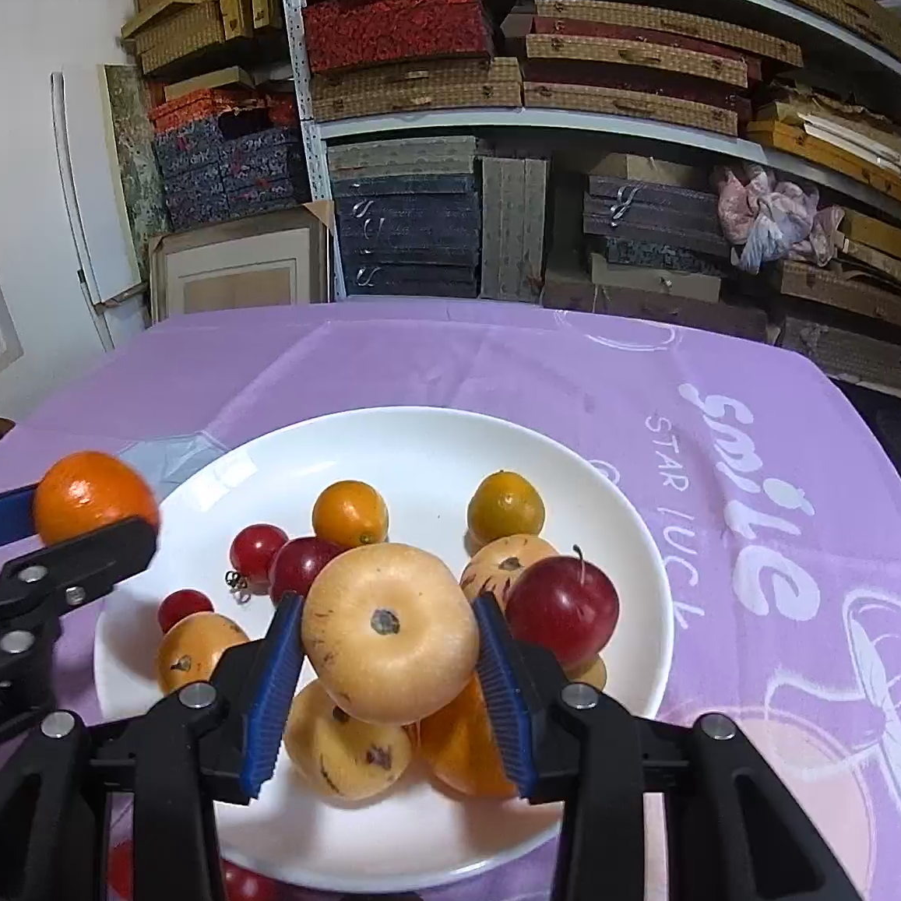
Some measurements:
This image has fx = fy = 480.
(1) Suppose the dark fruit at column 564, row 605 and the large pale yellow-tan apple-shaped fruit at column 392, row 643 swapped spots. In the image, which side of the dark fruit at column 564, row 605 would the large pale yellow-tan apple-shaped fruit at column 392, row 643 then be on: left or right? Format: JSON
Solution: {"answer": "right"}
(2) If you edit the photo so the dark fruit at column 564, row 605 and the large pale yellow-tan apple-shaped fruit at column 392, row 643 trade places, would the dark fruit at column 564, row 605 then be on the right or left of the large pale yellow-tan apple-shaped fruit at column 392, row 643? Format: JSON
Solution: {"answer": "left"}
